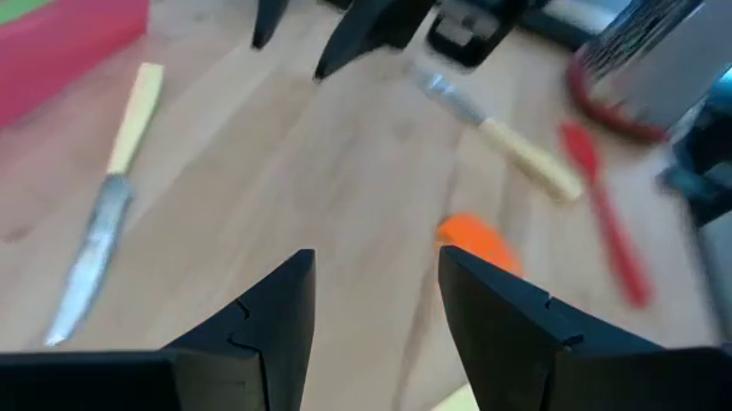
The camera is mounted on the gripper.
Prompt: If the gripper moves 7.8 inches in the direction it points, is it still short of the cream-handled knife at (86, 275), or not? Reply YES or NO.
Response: NO.

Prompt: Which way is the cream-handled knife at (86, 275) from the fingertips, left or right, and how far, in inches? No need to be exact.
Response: 6 inches left.

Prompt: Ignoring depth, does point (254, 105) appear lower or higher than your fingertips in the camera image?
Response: Higher.

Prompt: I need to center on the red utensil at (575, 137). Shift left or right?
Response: Right.

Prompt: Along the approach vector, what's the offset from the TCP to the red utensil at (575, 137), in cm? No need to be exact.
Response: 32 centimetres.

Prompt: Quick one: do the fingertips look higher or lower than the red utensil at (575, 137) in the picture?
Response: Lower.

